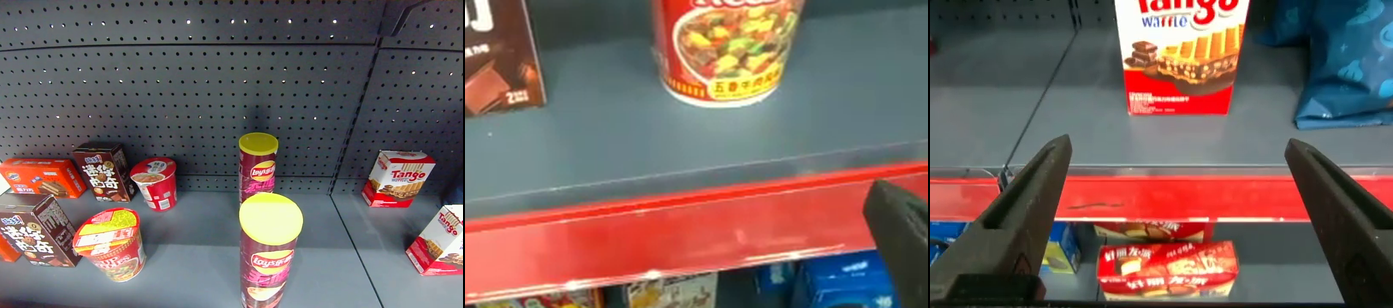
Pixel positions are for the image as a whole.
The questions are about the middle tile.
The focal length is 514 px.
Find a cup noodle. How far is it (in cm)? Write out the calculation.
Position in the image: (732, 11)
Edge pixels: (653, 20), (799, 20)
Size in pixels = 799 - 653 = 146 px
Actual size: about 6.8 cm
Depth = focal length * actual size / size in pixels = 514 * 6.8 / 146 = 23.9 cm
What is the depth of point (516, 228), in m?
0.227
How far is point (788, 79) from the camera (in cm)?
27.8
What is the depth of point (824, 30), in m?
0.311
